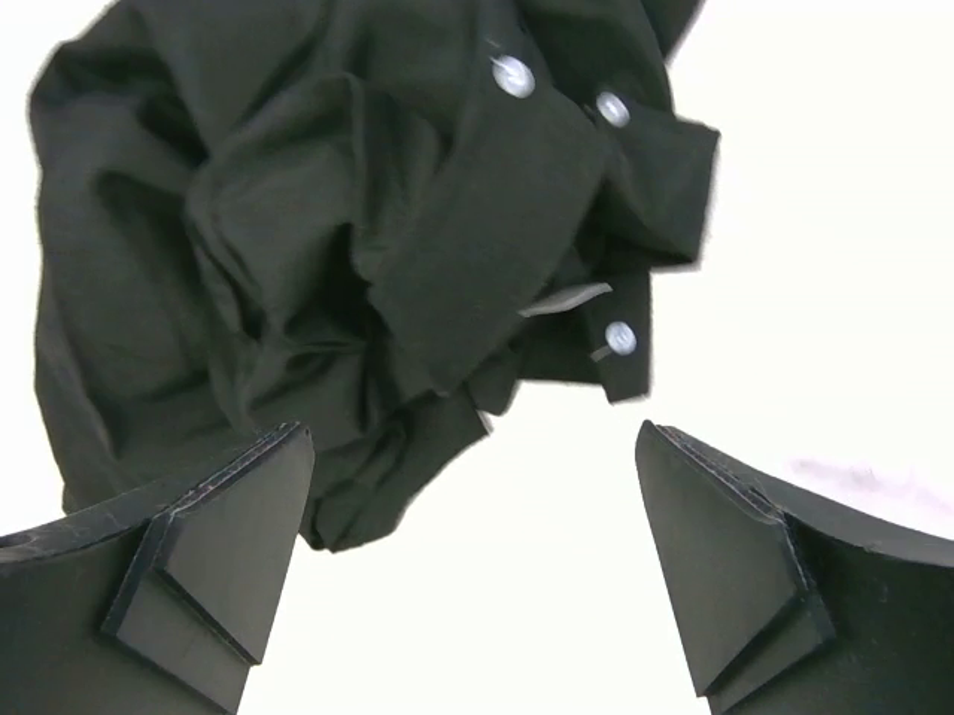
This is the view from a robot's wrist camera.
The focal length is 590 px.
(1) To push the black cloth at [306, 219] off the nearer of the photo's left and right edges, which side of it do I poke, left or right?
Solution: right
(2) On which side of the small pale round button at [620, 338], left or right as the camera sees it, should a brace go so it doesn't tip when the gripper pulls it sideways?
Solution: left
